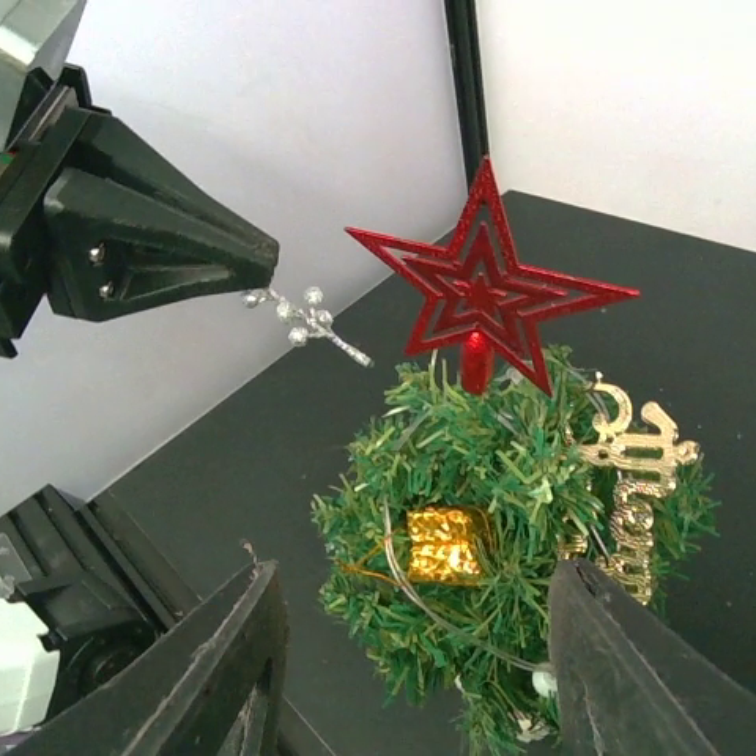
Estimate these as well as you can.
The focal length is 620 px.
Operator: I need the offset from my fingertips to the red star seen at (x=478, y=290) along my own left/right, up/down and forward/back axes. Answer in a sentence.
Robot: The red star seen at (x=478, y=290) is 2 centimetres right, 1 centimetre up and 12 centimetres forward.
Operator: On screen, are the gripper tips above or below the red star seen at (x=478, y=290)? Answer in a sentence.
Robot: In the frame, the gripper tips are below the red star seen at (x=478, y=290).
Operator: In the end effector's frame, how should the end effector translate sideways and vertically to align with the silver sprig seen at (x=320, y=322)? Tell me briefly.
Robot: It's 4 centimetres left and 2 centimetres down.
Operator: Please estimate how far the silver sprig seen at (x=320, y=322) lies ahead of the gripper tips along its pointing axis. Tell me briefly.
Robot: 18 centimetres forward.
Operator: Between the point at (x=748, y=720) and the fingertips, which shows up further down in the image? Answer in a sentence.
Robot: In the image, the point at (x=748, y=720) appears further down.
